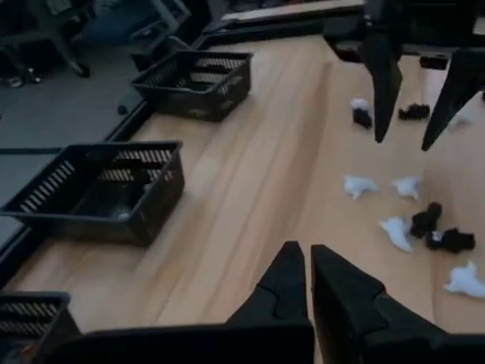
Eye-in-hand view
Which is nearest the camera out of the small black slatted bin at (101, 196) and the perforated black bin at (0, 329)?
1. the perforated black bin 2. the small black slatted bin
1.
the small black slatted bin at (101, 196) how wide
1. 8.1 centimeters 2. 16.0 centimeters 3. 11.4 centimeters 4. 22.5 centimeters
2.
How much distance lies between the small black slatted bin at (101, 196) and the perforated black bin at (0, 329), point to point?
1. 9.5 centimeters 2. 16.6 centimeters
2.
